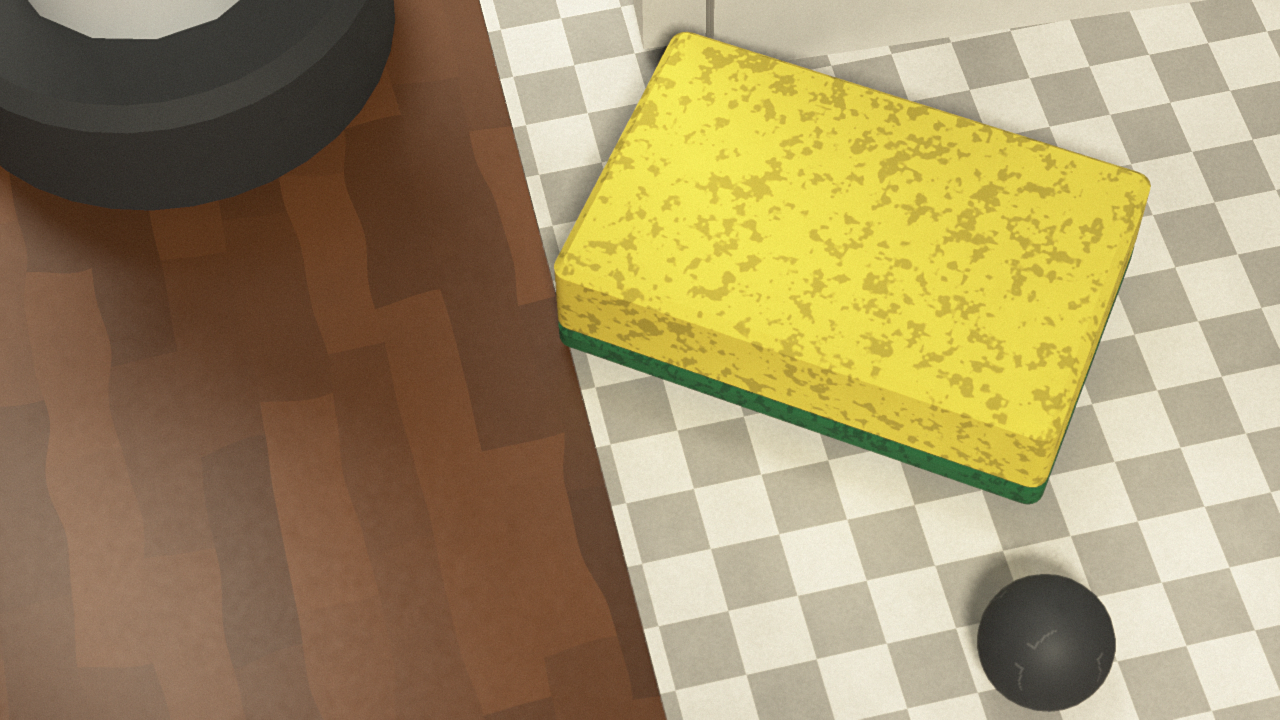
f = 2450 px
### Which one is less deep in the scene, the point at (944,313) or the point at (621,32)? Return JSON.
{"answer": "point at (944,313)"}

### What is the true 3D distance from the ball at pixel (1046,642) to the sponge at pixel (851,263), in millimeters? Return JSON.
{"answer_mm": 86}

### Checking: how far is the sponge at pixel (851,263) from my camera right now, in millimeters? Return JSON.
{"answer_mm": 481}

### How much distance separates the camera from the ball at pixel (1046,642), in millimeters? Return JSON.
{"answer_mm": 441}

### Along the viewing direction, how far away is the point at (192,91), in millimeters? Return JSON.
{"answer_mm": 500}

